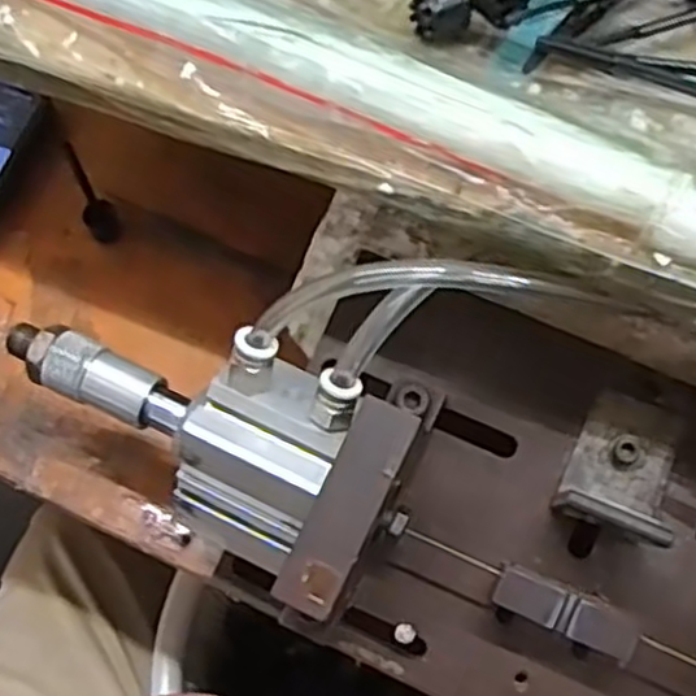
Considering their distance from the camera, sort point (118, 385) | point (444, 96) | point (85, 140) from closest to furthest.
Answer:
point (444, 96)
point (118, 385)
point (85, 140)

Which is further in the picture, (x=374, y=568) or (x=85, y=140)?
(x=85, y=140)

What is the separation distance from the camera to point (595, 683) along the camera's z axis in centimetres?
31.2

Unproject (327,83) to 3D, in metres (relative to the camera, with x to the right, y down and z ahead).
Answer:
(-0.006, -0.079, 0.274)

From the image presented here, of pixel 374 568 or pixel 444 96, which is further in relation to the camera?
pixel 374 568

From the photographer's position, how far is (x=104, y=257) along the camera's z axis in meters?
0.422

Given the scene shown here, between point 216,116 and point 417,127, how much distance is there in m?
0.065

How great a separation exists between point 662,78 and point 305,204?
0.573ft

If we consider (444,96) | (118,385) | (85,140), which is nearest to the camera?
(444,96)

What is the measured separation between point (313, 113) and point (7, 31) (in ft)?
0.373

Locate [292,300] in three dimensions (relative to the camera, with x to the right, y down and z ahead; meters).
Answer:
(-0.018, -0.014, 0.284)

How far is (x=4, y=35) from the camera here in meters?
0.306

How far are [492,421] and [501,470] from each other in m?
0.019

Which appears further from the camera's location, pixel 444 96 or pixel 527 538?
pixel 527 538

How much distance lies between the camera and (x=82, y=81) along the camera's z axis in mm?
297

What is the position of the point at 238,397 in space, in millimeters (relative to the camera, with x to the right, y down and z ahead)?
(-37, 18, 291)

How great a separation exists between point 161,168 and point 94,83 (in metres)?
0.138

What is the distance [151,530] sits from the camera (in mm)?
364

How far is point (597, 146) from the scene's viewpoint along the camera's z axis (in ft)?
0.848

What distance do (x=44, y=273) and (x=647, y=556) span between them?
0.973 feet

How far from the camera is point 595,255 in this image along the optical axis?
0.867ft

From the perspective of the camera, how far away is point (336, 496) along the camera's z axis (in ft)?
0.877

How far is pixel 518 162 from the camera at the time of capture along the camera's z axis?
0.855ft
